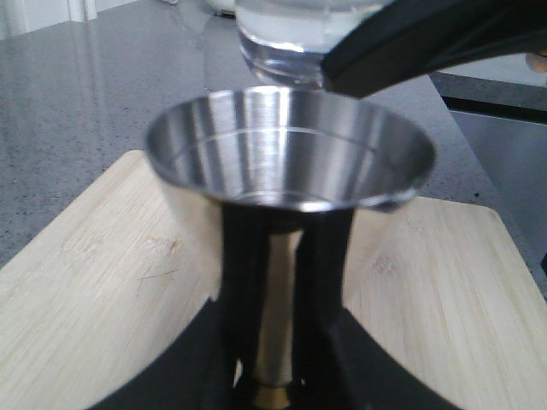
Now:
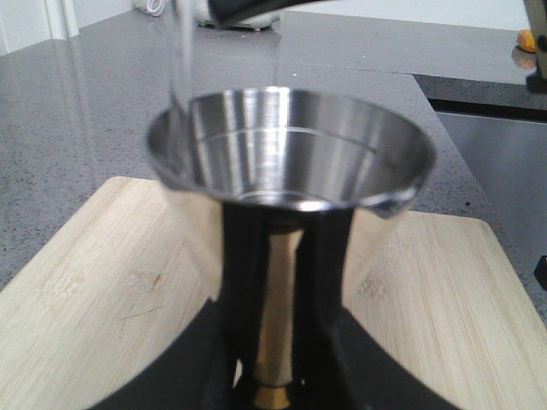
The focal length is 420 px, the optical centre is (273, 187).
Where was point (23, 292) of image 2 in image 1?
[44, 250]
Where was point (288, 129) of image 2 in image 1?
moved
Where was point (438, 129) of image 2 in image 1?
[449, 123]
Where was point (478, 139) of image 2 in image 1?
[488, 139]
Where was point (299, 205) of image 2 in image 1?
moved
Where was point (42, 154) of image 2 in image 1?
[60, 127]
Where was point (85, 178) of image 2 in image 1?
[102, 152]
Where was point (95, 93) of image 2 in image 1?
[112, 74]
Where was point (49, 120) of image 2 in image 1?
[68, 97]
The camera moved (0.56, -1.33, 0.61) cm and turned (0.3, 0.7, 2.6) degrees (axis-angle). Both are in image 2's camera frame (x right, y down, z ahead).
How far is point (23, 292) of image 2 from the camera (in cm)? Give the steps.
Match in image 1: (44, 250)
Lens distortion: small
Corrected for the turn = (44, 250) rotated by (-0.3, -0.7, -2.6) degrees = (40, 263)
Shift in y = 263 − 292 = -29 px
Pixels from centre = 263 − 187 = 76 px
Depth = (focal length × move down − pixels from centre × move ahead) ÷ shift = (420 × (-1.33) − 76 × 0.61) ÷ (-29) = (-558.6 − 46.36) ÷ (-29) = -604.96 ÷ (-29) = 20.9 cm
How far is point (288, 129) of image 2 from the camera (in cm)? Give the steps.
Match in image 1: it moved, so can't triangulate
Depth ≈ 15.1 cm
